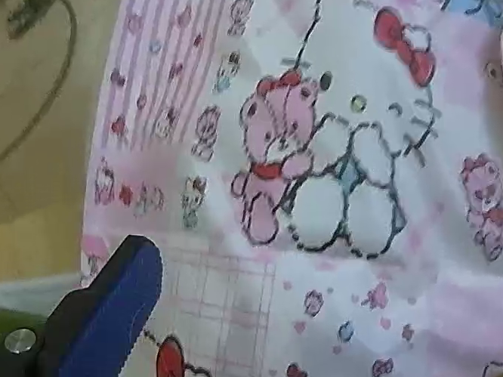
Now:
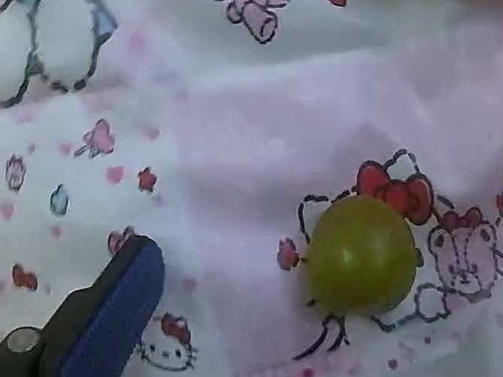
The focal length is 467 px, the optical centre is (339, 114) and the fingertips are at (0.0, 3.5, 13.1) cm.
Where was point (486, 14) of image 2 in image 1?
out of view
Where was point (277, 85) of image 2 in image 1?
[491, 290]
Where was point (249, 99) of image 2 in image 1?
[474, 294]
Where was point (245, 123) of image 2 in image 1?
[468, 309]
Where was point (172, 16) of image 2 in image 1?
[440, 227]
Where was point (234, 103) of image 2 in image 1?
[465, 295]
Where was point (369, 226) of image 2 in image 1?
out of view
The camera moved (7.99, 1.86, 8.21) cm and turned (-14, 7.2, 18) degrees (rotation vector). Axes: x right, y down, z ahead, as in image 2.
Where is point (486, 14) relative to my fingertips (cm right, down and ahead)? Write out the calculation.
Match in image 1: out of view, so can't triangulate
Depth ≈ 15.8 cm
Right of the camera ≈ 5.2 cm
Down from the camera ≈ -3.6 cm
Offset = (right, down, depth) - fingertips = (5.2, -3.6, 15.8) - (0.0, 3.5, 13.1) = (5.2, -7.1, 2.7) cm
Between the fingers? no
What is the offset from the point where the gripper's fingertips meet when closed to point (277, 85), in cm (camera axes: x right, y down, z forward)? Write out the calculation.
Match in image 1: (491, 290)
Lens distortion: too large to triangulate
Depth ≈ 14.3 cm
Right of the camera = (x - centre x) * depth / focal length = (277 - 339) * 14.3 / 467 = -1.9 cm
Down from the camera = (y - centre y) * depth / focal length = (85 - 114) * 14.3 / 467 = -0.9 cm
Offset = (right, down, depth) - fingertips = (-1.9, -0.9, 14.3) - (0.0, 3.5, 13.1) = (-1.9, -4.4, 1.2) cm
Between the fingers? no
